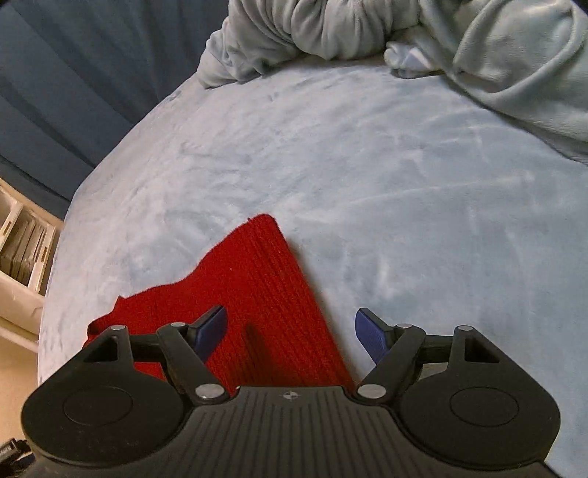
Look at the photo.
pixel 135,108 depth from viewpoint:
36.5 inches
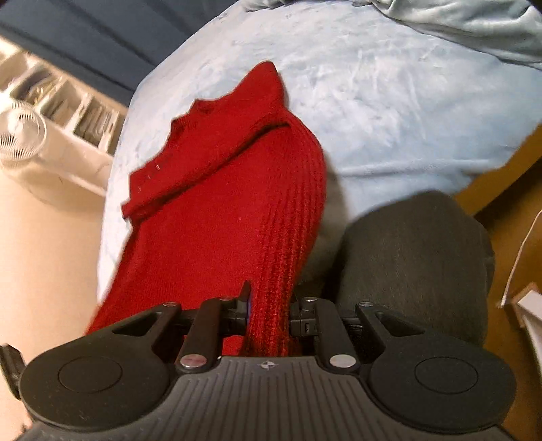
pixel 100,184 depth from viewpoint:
47.0 inches
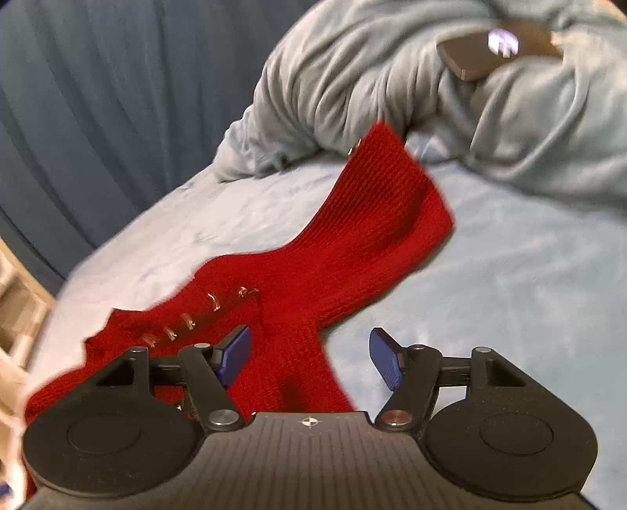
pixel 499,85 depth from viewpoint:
9.1 inches
